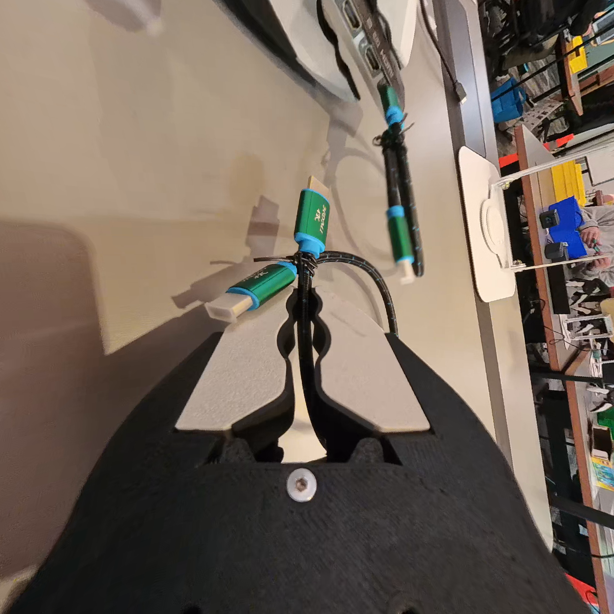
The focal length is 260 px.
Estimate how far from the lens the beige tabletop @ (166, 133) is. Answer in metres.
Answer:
0.138 metres
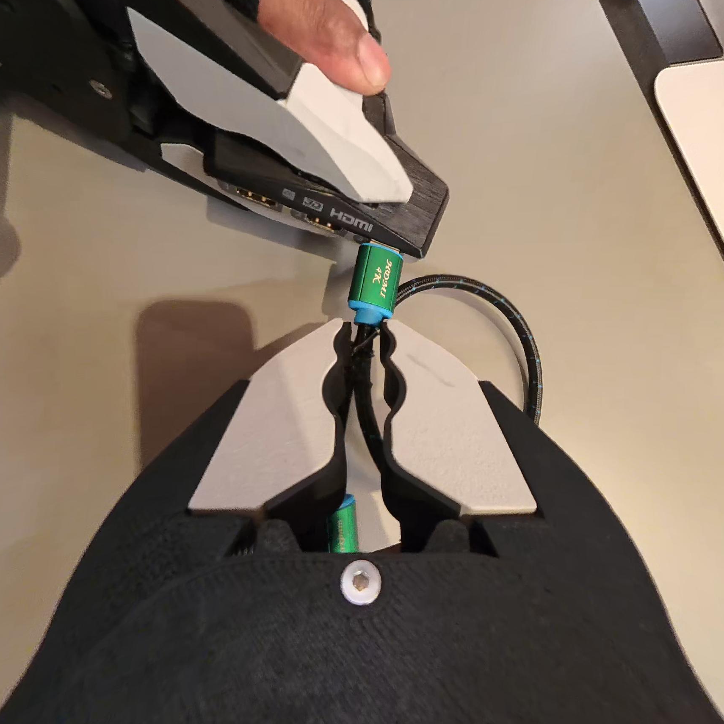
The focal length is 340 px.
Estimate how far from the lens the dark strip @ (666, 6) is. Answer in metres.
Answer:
0.276 metres
